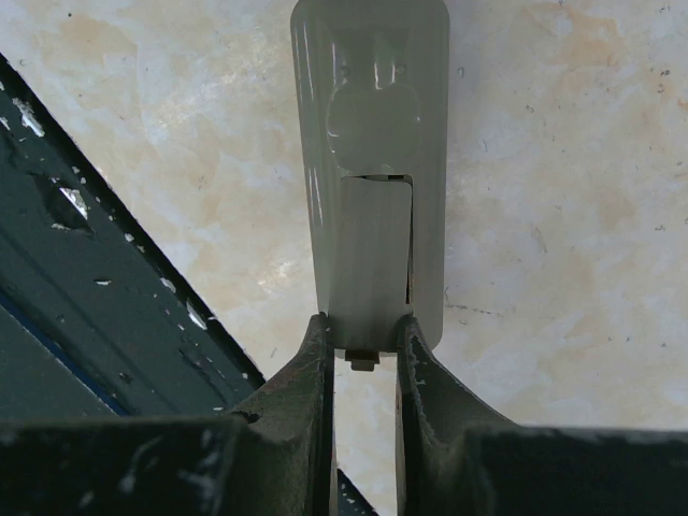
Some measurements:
When the spot at <550, 337> and the spot at <369, 290> are compared by distance to the camera, the closer is the spot at <369, 290>.
The spot at <669, 98> has a depth from the camera of 157 millimetres.
In camera coordinates, the spot at <177, 225> has a depth of 188 millimetres.
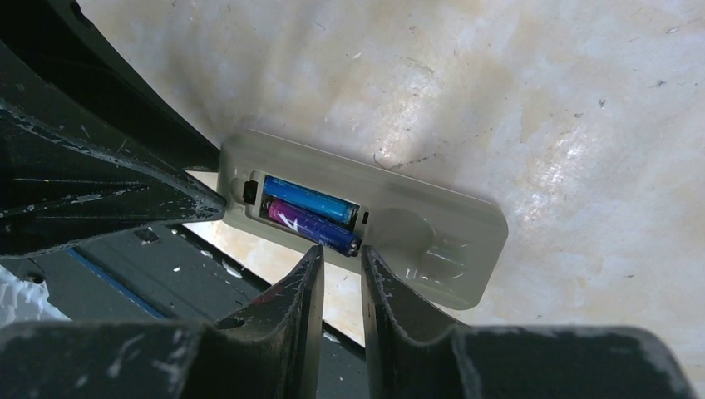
The spot at <383, 240> has a depth from the camera of 150 millimetres.
In camera coordinates, the spot at <42, 203> has a depth of 120 millimetres.
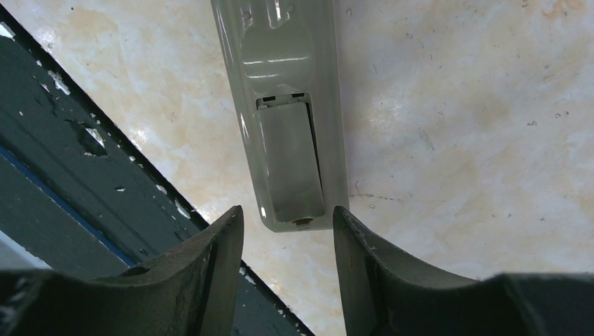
The spot at <138, 176> has a depth from the camera of 179 millimetres.
In camera coordinates, the spot at <561, 200> has a depth of 165 millimetres.
